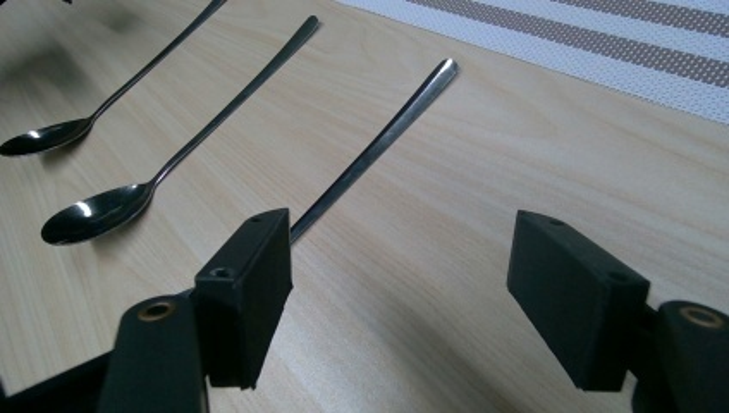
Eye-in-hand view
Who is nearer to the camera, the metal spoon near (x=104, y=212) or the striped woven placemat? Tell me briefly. The closer one is the striped woven placemat.
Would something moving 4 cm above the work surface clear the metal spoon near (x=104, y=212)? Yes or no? Yes.
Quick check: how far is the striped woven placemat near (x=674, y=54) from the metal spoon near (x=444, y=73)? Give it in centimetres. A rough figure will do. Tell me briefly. Roughly 9 cm in a straight line.
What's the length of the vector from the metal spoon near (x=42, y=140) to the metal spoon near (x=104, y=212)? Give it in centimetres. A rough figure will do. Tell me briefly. About 10 cm, straight-line.
